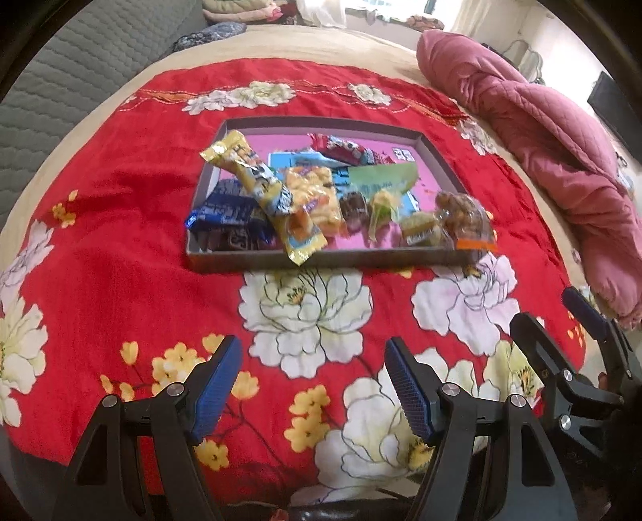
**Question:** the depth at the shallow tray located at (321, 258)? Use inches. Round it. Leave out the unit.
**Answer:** 8

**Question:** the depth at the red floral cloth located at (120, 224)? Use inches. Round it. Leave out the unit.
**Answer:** 8

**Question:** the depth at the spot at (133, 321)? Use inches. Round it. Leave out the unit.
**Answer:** 6

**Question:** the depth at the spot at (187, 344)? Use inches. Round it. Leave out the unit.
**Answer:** 6

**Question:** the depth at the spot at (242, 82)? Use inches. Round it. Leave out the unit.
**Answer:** 15

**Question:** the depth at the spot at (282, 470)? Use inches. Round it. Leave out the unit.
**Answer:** 5

